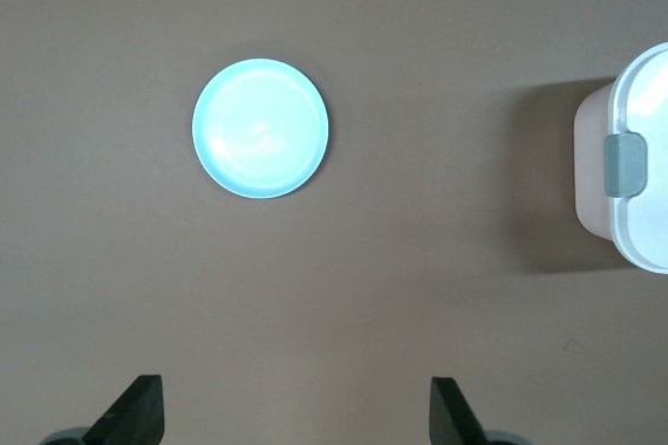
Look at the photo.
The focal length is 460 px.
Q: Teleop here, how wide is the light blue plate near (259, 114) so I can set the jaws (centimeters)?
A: 18.5 cm
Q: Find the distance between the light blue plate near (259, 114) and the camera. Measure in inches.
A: It's 24.5 in away.
